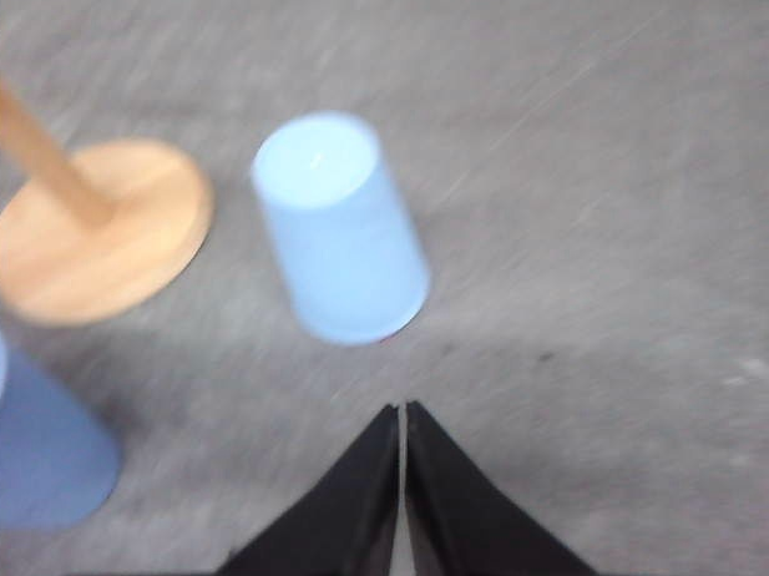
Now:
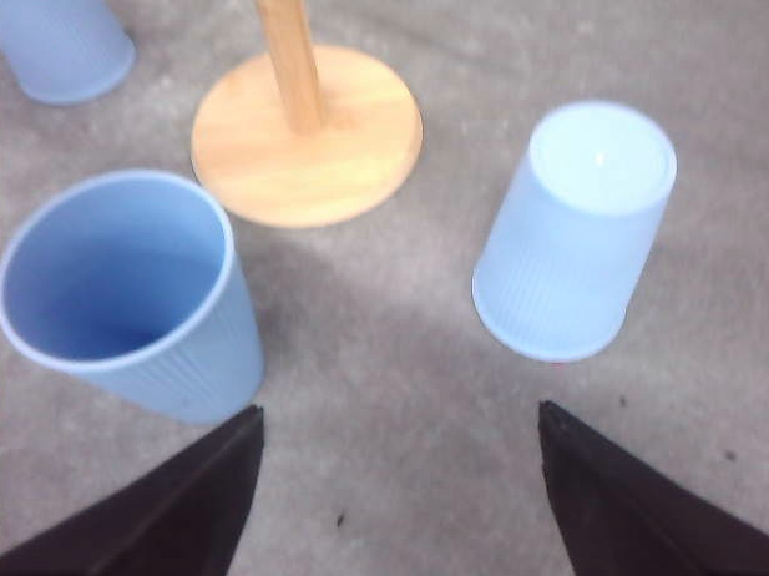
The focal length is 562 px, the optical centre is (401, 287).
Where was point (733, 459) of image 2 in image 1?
[548, 359]
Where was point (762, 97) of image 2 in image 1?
[485, 65]
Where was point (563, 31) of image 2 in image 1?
[310, 65]
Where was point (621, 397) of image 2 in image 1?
[445, 345]
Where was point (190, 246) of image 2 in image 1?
out of view
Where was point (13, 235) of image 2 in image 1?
out of view
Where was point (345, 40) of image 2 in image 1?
[116, 134]
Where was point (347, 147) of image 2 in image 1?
[140, 226]
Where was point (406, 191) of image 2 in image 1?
[211, 244]
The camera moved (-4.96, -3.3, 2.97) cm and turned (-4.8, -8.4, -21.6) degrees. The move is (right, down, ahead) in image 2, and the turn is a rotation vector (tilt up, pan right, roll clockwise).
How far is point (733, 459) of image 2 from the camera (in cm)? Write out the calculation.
Match in image 1: (548, 359)
Lens distortion: small
With the camera's turn undone = (548, 359) rotated by (4.8, 8.4, 21.6) degrees = (606, 381)
Disparity in x = 606 - 733 = -127 px
Pixels from centre = 606 - 401 = 205 px
Depth = (focal length * move right - pixels from centre * move ahead) / disparity = (562 * (-4.96) - 205 * 2.97) / (-127) = (-2787.52 - 608.85) / (-127) = -3396.37 / (-127) = 26.7 cm
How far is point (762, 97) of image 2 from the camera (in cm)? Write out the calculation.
Match in image 1: (485, 65)
Lens distortion: small
With the camera's turn undone = (485, 65) rotated by (4.8, 8.4, 21.6) degrees = (667, 65)
Disparity in x = 667 - 762 = -95 px
Pixels from centre = 667 - 401 = 266 px
Depth = (focal length * move right - pixels from centre * move ahead) / disparity = (562 * (-4.96) - 266 * 2.97) / (-95) = (-2787.52 - 790.02) / (-95) = -3577.54 / (-95) = 37.7 cm
